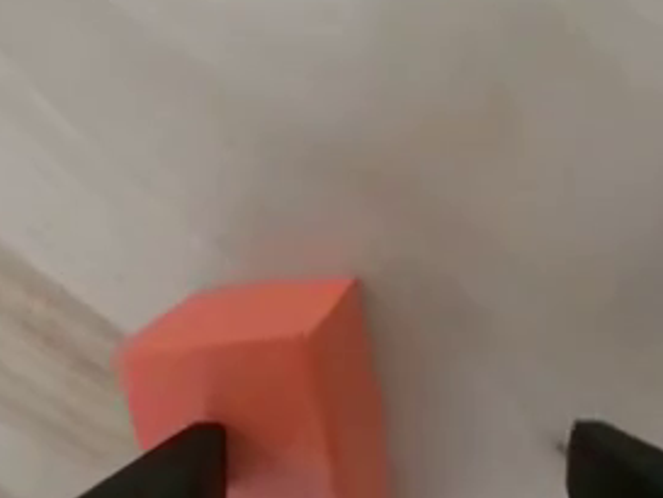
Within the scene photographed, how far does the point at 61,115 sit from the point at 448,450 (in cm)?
8.3

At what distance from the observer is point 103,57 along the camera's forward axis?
125mm

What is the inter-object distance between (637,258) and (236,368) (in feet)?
0.194

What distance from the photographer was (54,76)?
0.127 meters

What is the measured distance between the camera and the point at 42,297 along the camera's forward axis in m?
0.137

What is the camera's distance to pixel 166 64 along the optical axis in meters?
0.123

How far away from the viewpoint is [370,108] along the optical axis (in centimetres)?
11.7

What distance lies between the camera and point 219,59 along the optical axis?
0.395ft

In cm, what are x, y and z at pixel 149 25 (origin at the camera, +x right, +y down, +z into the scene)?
(-2.7, -3.3, 12.2)

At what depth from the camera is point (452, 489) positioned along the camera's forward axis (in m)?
0.127

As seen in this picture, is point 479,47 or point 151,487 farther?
point 479,47

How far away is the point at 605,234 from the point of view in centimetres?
11.3

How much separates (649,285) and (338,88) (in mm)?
53

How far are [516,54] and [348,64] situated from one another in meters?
0.024

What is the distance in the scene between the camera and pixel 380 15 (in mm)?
114

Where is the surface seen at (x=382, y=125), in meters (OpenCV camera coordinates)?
(0.008, -0.018, 0.117)

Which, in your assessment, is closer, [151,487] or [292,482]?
[151,487]

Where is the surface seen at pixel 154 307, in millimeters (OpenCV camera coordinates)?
(-30, 10, 133)

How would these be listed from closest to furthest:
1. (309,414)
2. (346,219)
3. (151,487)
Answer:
1. (151,487)
2. (309,414)
3. (346,219)

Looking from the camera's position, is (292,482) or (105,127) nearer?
(292,482)

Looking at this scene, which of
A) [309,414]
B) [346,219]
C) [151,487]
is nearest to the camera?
[151,487]

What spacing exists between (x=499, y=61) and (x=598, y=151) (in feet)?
0.061

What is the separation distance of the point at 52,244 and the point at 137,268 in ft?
0.052
